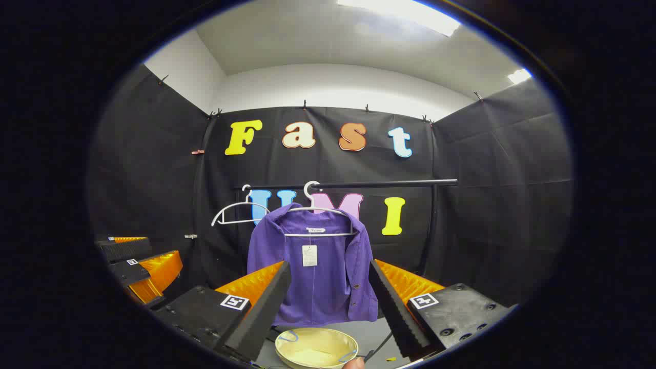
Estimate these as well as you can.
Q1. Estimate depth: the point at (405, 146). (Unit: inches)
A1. 45.4 inches

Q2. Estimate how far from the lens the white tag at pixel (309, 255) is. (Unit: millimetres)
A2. 506 millimetres

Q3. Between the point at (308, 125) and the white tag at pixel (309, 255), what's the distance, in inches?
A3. 39.2 inches

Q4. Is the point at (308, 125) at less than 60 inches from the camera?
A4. yes

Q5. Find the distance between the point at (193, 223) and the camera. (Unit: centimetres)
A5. 86.7 centimetres

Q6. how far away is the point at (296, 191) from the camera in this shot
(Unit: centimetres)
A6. 105.1 centimetres

